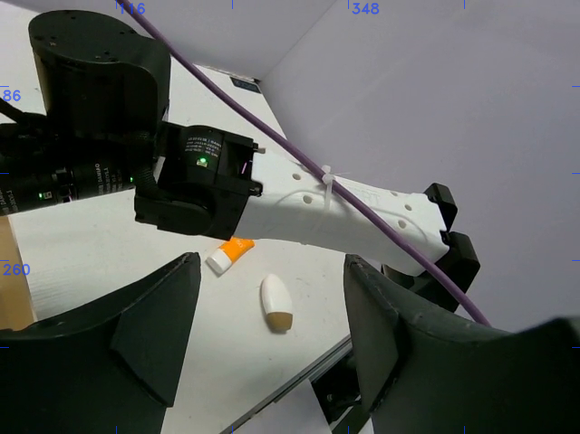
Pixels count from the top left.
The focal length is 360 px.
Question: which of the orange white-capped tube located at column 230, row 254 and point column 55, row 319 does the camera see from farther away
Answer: the orange white-capped tube located at column 230, row 254

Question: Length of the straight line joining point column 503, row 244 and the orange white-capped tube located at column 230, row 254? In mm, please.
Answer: roughly 566mm

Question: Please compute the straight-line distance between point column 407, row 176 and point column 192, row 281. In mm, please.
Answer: roughly 784mm

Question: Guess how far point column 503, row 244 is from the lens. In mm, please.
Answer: roughly 731mm

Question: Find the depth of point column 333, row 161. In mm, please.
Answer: roughly 949mm

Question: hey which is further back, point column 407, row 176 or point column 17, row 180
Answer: point column 407, row 176

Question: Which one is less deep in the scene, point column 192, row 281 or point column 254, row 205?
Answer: point column 192, row 281

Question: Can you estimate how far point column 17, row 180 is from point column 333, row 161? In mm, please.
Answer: roughly 803mm

